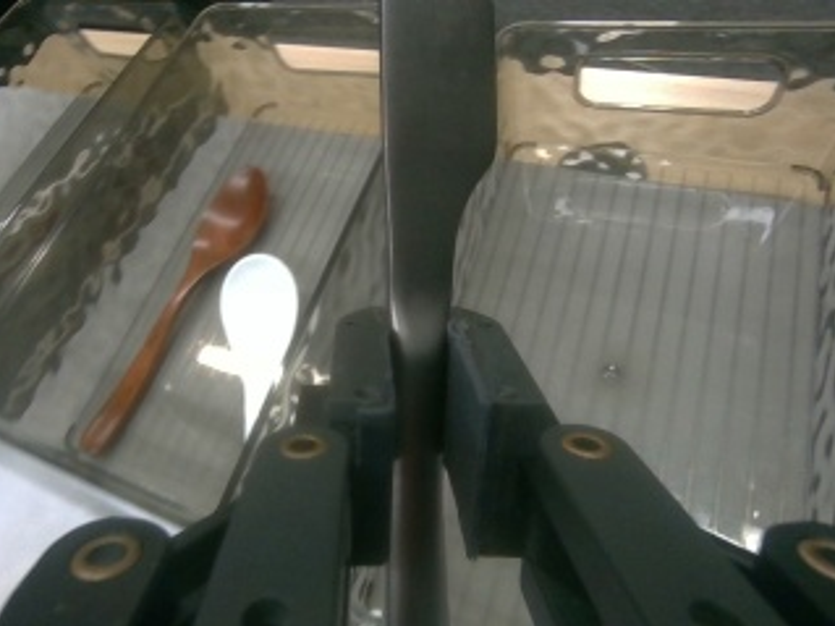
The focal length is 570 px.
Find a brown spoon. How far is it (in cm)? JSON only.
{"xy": [234, 216], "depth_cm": 32.2}
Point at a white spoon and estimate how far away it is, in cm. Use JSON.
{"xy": [257, 289], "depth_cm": 29.6}
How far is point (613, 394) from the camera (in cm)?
24.6
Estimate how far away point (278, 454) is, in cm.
6.7
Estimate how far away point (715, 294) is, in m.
0.255
